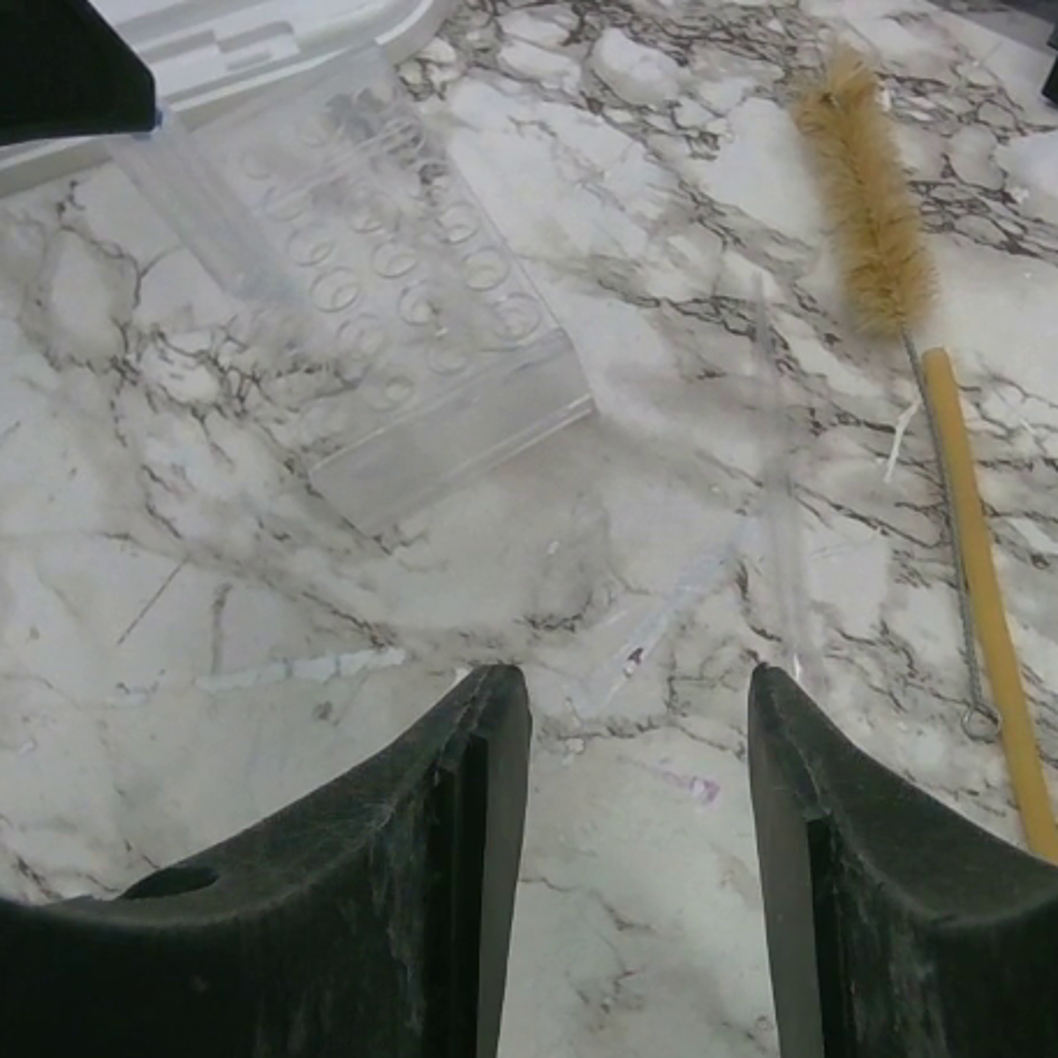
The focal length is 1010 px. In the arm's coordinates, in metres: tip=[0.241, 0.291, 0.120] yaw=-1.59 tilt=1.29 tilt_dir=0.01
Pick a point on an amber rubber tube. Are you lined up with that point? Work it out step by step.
Amber rubber tube: pixel (941, 383)
Going straight down, the gripper lands at: (699, 814)
Offset right in the image ≈ 0.069 m
Offset up in the image ≈ 0.111 m
Image right, in the arm's axes = (cos(yaw), sin(yaw)) = (cos(-1.59), sin(-1.59)) = (-0.019, -1.000)
Image up, in the arm's axes = (-sin(yaw), cos(yaw)) = (1.000, -0.019)
Move = offset right * image right + offset up * image up = 0.069 * (-0.019, -1.000) + 0.111 * (1.000, -0.019) = (0.110, -0.071) m
Goal = tip + move = (0.241, 0.291) + (0.110, -0.071) = (0.351, 0.220) m
Length of the move = sqrt(0.110^2 + (-0.071)^2) = 0.131 m
Lined up (within 0.02 m)? 0.131 >= 0.02, so no
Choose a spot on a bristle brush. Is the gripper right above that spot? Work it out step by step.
Bristle brush: pixel (839, 114)
Going straight down, the gripper lands at: (699, 814)
Offset right in the image ≈ 0.047 m
Offset up in the image ≈ 0.193 m
Image right, in the arm's axes = (cos(yaw), sin(yaw)) = (cos(-1.59), sin(-1.59)) = (-0.019, -1.000)
Image up, in the arm's axes = (-sin(yaw), cos(yaw)) = (1.000, -0.019)
Move = offset right * image right + offset up * image up = 0.047 * (-0.019, -1.000) + 0.193 * (1.000, -0.019) = (0.192, -0.051) m
Goal = tip + move = (0.241, 0.291) + (0.192, -0.051) = (0.433, 0.240) m
Length of the move = sqrt(0.192^2 + (-0.051)^2) = 0.199 m
Lined up (within 0.02 m)? 0.199 >= 0.02, so no
